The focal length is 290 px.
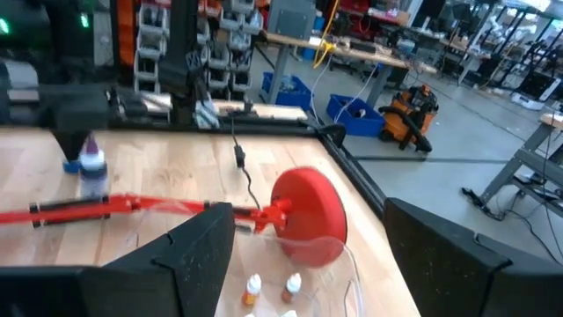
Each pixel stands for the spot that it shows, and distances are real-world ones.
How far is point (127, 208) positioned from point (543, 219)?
3.475 meters

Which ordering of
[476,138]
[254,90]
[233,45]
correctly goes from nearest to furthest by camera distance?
[233,45]
[254,90]
[476,138]

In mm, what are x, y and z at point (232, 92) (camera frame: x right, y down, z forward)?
(-459, -621, 2617)

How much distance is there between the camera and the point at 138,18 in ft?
7.077

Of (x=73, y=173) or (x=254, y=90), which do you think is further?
(x=254, y=90)

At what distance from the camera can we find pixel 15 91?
1.018 ft

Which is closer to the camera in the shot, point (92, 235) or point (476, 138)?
point (92, 235)

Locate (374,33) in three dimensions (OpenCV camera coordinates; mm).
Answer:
(1570, -2150, 4799)

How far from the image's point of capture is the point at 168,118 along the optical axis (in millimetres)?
664

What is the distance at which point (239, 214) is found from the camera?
383 millimetres

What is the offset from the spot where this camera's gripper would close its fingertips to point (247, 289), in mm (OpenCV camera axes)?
(-55, 146, 250)

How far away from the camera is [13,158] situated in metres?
0.478

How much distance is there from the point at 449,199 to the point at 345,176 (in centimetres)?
226.6

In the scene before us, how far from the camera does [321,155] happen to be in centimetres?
74.0

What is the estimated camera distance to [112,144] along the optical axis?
0.571 metres

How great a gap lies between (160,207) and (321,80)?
4.236m

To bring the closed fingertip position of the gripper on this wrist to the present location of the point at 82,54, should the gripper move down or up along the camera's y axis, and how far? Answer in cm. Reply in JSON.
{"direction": "up", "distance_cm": 14.2}

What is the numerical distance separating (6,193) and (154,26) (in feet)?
6.915

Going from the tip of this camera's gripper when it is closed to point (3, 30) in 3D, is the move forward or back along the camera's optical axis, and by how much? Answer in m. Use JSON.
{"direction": "forward", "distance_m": 0.146}

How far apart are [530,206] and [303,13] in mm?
2834

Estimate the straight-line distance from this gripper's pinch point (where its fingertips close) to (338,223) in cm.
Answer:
28.1

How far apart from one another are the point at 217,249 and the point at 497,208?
3.194 meters

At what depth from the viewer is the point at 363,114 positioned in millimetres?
3152

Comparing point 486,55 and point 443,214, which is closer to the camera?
point 443,214

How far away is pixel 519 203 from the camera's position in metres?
2.748

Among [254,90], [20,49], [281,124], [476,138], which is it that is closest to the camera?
[20,49]

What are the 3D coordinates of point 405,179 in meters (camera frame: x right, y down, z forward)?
(1.127, 0.175, 2.587)
